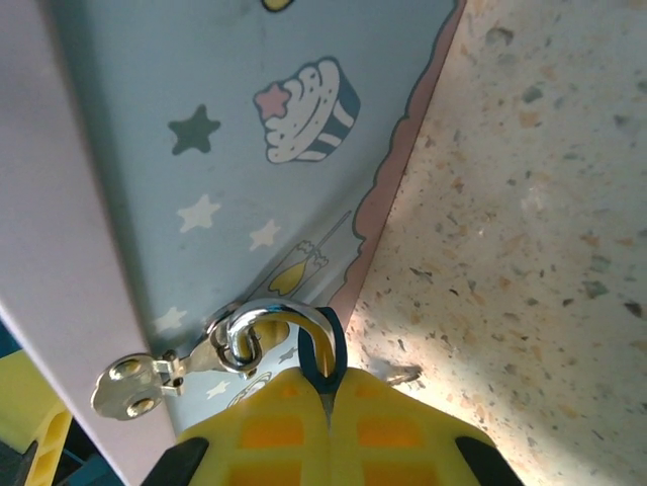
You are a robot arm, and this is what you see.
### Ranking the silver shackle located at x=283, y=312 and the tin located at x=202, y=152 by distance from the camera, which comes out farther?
The silver shackle.

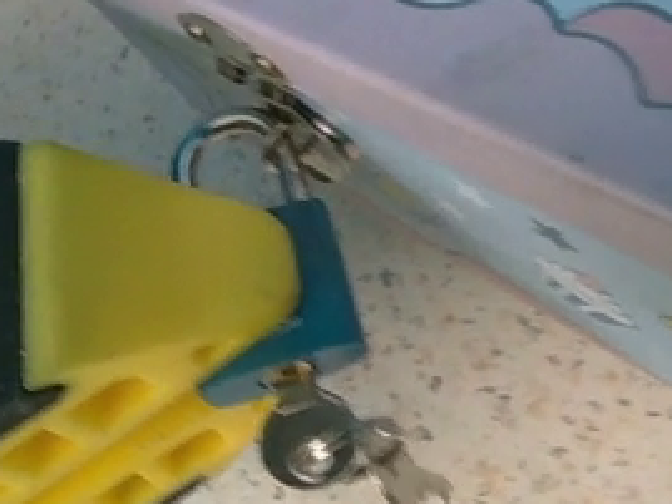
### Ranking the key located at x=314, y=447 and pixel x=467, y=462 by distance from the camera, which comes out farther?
Pixel x=467, y=462.

